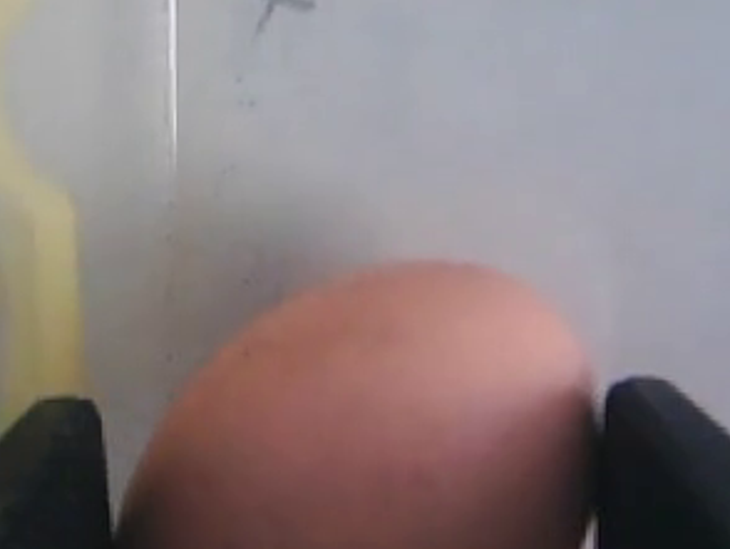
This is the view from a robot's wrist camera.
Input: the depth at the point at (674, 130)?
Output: 5.5 inches.
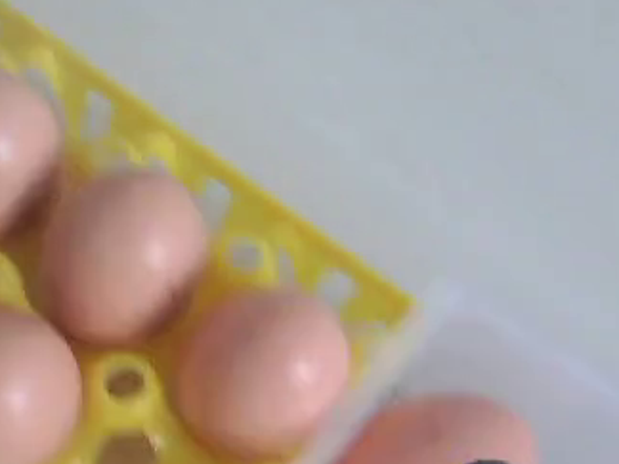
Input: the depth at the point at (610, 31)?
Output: 14.6 inches.
